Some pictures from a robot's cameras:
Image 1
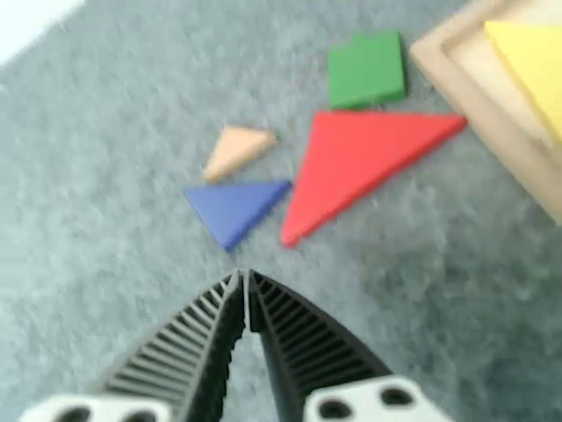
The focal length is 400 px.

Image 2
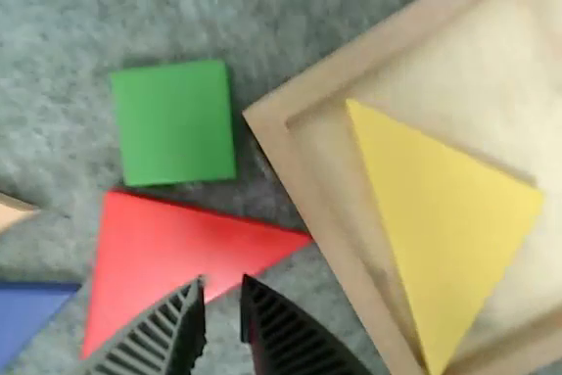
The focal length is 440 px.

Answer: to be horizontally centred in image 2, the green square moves right.
